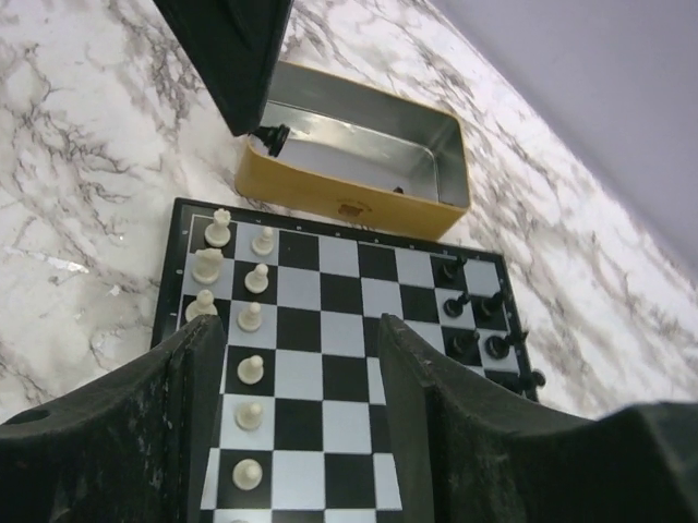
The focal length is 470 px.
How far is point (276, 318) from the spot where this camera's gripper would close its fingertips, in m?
0.17

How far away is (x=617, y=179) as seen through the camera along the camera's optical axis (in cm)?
58.3

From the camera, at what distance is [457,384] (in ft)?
0.29

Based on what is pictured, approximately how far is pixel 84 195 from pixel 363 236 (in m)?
0.21

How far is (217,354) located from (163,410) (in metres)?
0.05

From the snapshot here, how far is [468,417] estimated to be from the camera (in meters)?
0.07

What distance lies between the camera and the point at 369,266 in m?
0.37

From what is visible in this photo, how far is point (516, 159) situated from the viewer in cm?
53.9

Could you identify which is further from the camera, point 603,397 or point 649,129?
point 649,129

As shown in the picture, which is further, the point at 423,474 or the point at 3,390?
the point at 3,390

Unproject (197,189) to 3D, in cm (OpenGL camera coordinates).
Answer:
(-11.9, 5.7, -36.6)

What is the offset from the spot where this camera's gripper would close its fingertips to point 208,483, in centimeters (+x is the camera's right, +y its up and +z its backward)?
(-6.2, -10.3, -10.7)

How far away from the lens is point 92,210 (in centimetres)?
32.5

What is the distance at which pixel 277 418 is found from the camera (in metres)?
0.29

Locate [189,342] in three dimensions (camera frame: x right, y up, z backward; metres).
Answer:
(-0.039, -0.020, -0.112)

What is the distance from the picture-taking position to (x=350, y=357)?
0.33 m

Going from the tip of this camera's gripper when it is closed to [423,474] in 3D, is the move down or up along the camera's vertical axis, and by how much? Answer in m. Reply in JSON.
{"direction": "down", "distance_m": 0.020}

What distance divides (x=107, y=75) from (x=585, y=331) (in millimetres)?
480

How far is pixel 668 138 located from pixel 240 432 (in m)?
0.54

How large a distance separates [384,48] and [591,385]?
16.39 inches

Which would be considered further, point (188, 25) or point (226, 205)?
point (226, 205)

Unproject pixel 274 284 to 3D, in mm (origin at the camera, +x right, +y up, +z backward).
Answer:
(-53, -17, -331)

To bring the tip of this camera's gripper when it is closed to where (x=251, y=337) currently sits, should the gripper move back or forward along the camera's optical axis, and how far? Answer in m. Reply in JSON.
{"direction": "forward", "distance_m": 0.157}

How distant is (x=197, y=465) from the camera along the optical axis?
114mm

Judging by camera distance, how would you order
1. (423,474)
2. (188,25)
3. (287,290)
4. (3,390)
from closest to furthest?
(423,474), (188,25), (3,390), (287,290)

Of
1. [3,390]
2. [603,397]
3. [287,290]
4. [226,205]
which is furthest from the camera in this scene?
[603,397]

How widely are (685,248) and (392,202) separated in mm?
395
